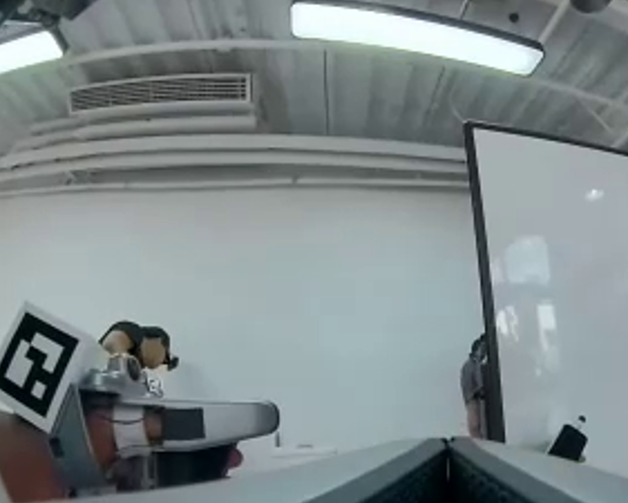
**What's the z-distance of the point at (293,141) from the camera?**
about 234 centimetres

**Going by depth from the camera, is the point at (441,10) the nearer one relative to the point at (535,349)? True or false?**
false

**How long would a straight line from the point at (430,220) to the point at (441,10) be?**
about 159 centimetres

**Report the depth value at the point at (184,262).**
about 271 centimetres

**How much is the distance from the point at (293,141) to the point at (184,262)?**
about 122 centimetres

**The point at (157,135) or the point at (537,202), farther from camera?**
the point at (157,135)

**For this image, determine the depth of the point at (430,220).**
about 267 centimetres

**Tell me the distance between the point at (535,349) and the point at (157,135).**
about 265 centimetres

